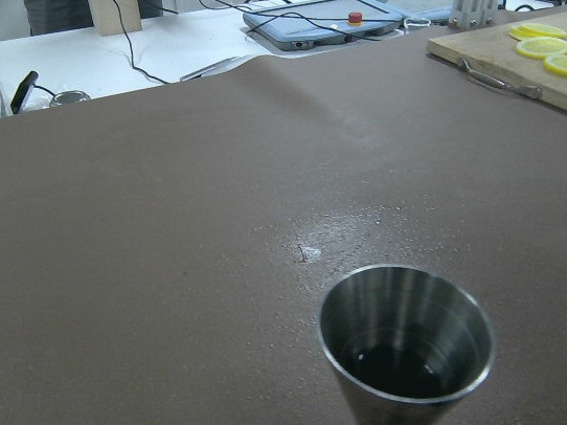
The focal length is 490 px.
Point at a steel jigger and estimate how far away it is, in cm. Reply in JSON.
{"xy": [406, 342], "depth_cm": 15.7}
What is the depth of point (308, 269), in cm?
31.9
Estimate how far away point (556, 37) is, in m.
0.624
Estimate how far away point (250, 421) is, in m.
0.234
